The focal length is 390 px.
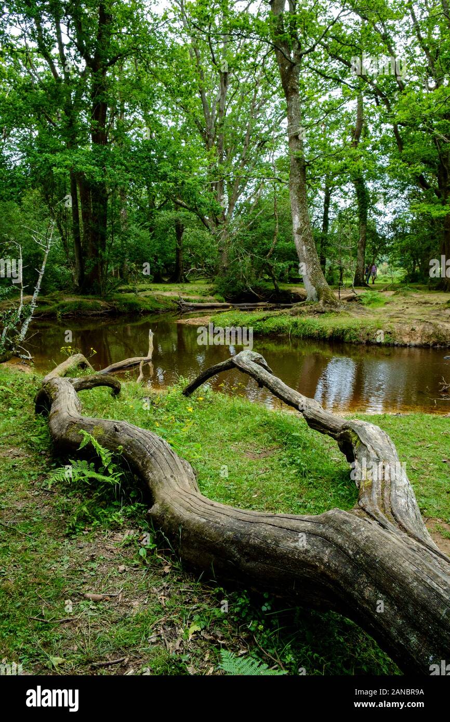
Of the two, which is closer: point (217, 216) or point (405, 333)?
point (405, 333)

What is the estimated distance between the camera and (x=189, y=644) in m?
2.26

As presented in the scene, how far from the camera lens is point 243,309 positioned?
22.6 meters

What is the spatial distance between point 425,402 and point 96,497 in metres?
7.95

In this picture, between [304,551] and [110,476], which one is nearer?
[304,551]

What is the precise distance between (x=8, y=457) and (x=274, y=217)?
901 inches

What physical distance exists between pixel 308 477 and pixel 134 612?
2767mm

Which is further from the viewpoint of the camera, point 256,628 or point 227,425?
point 227,425

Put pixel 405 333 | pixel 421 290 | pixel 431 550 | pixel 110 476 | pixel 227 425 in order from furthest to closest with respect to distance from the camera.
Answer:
1. pixel 421 290
2. pixel 405 333
3. pixel 227 425
4. pixel 110 476
5. pixel 431 550

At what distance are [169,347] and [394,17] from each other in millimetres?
16903

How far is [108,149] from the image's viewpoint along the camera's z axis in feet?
55.4

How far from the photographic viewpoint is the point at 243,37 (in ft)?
49.4

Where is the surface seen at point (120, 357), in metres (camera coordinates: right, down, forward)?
(-3.55, -0.11, 13.05)

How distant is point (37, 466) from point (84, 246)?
65.6ft

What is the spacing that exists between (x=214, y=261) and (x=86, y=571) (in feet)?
82.3

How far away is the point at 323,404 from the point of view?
29.3 ft

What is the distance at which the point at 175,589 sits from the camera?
271 centimetres

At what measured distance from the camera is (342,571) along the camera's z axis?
223 cm

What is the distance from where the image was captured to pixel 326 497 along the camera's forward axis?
4.25m

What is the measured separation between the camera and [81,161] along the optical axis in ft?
51.9

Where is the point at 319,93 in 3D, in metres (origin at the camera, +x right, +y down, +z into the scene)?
(4.08, -11.53, 16.59)

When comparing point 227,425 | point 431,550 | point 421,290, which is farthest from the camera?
point 421,290

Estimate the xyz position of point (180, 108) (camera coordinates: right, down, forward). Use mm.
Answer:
(-2546, -14460, 22094)
